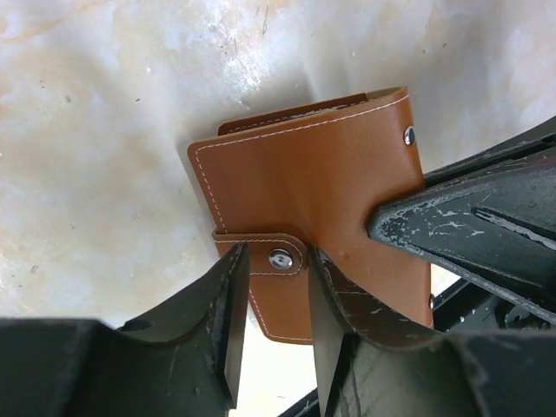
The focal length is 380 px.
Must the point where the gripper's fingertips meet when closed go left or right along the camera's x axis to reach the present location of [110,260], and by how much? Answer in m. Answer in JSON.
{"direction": "left", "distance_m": 0.066}

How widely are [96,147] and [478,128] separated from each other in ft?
0.623

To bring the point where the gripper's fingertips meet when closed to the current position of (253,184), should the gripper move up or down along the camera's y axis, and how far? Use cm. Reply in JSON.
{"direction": "up", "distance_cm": 2.8}

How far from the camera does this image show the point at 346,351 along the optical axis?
6.7cm

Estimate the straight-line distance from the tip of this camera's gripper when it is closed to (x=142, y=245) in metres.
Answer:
0.054

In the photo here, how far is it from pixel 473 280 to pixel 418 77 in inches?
3.90

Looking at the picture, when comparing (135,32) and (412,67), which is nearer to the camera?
(135,32)

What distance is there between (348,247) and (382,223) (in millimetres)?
16

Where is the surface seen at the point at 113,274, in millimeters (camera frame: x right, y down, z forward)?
(-67, 27, 152)

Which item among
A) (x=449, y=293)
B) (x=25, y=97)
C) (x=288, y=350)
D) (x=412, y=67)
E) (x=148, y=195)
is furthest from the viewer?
(x=449, y=293)

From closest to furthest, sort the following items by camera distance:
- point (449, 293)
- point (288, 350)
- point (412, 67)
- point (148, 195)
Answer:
point (148, 195) → point (412, 67) → point (288, 350) → point (449, 293)

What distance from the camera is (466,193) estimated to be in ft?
0.412

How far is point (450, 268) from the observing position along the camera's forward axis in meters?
0.136

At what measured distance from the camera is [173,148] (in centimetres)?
14.5

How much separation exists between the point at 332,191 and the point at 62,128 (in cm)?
9.6

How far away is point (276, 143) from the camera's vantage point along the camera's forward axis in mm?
129

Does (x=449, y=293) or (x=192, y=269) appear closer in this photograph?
(x=192, y=269)

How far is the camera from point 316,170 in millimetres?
131

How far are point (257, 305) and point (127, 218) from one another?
6.6 cm

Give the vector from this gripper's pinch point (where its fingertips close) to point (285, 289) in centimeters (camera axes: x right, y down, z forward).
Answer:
(0.4, 1.4, 0.7)

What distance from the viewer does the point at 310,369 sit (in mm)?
215

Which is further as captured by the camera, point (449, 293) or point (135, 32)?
point (449, 293)

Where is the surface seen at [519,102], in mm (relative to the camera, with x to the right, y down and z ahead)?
(136, -60, 211)

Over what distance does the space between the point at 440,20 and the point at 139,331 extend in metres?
0.183

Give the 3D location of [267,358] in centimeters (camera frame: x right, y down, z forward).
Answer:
(-0.6, 8.0, 19.9)

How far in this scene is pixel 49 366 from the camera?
0.101 feet

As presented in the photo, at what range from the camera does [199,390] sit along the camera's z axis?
0.063 m
